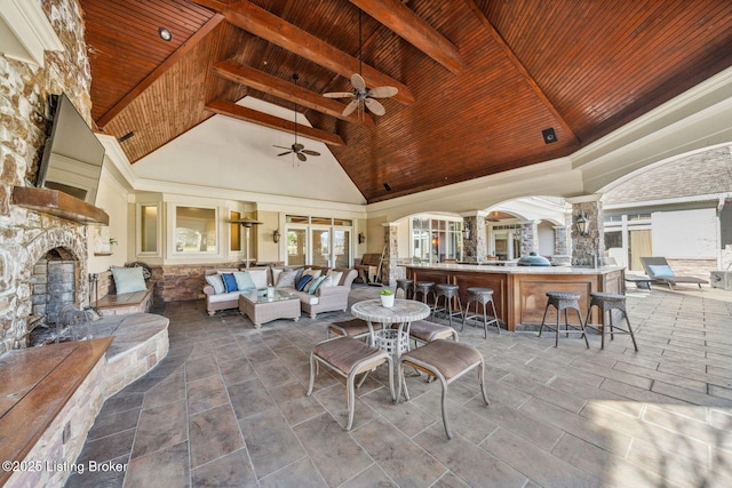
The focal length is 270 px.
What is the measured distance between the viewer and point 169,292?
717 centimetres

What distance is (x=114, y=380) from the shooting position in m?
2.65

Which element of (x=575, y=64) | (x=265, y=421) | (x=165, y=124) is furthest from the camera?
(x=165, y=124)

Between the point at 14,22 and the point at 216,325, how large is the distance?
438 cm

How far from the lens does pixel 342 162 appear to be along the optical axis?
9.43 m

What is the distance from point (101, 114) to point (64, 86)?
174 centimetres

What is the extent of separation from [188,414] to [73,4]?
14.9ft

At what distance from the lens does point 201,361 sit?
11.1 feet

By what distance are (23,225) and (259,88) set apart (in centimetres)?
448

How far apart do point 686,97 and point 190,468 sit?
6202 millimetres

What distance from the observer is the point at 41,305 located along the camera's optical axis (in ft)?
10.3

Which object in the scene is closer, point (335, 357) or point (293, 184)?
point (335, 357)

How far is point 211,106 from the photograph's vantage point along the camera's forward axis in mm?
6180

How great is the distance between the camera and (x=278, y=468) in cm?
176

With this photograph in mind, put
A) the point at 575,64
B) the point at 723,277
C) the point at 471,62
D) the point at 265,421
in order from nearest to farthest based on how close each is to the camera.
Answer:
the point at 265,421
the point at 575,64
the point at 471,62
the point at 723,277

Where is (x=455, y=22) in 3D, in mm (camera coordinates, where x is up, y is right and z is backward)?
(3470, 1404, -4172)

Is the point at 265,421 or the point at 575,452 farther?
the point at 265,421

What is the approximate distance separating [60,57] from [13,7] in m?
1.48

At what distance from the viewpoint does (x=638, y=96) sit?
3.89 metres

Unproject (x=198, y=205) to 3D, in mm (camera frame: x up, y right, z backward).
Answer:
(1127, -4858, -7734)

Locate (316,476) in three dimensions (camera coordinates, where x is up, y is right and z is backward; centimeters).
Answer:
(-148, -32, -170)

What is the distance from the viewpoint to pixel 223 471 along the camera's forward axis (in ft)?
5.69

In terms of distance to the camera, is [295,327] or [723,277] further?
[723,277]
